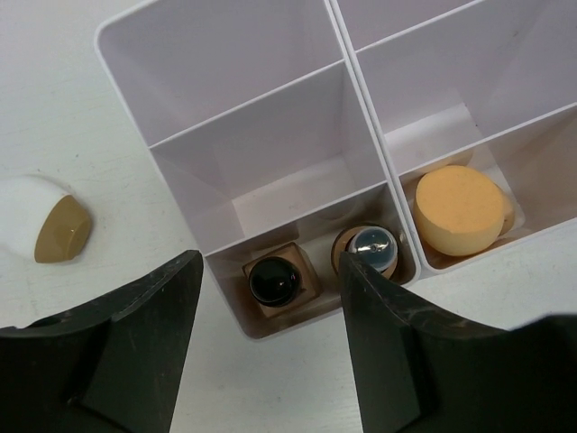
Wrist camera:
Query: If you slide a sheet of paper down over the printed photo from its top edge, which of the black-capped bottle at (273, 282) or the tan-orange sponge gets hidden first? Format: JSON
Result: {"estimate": "the tan-orange sponge"}
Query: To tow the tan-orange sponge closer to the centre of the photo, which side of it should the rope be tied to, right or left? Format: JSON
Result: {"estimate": "left"}
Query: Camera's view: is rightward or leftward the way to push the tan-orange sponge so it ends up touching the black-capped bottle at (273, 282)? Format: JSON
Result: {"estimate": "leftward"}
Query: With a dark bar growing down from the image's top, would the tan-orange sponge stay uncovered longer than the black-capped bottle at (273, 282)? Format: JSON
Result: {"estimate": "no"}
